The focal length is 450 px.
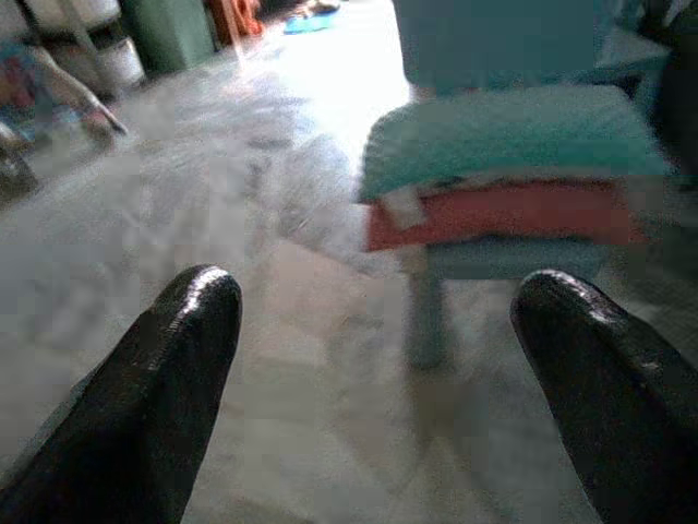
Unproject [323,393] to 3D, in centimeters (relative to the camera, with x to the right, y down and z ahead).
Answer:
(-6.0, 28.1, 94.0)

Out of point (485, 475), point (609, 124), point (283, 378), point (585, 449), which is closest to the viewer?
point (585, 449)

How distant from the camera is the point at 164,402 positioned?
65 mm

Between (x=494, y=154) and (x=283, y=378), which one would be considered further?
(x=283, y=378)

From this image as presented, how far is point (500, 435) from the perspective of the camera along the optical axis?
0.851m

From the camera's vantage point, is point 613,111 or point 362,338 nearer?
point 613,111

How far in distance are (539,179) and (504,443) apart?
497 millimetres

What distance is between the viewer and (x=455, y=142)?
2.316 feet

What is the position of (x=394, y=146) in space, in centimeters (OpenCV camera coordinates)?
(7.1, -19.1, 74.2)

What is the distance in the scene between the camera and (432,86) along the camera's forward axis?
0.850m

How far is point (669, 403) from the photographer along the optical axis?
6.0 centimetres

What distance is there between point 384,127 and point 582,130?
0.320 meters

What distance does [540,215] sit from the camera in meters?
0.721

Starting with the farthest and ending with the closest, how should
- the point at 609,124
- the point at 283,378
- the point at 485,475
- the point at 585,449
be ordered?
the point at 283,378
the point at 485,475
the point at 609,124
the point at 585,449

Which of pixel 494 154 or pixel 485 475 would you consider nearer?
pixel 494 154

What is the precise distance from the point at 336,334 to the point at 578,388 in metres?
0.979

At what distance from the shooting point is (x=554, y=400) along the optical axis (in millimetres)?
90

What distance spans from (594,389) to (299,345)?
3.246 ft

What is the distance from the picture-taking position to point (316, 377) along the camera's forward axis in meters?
0.970

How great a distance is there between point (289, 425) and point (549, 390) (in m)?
0.882

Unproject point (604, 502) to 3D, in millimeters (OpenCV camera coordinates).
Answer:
(43, 41, 74)

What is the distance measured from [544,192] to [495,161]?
10.3cm

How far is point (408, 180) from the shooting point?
2.342 feet
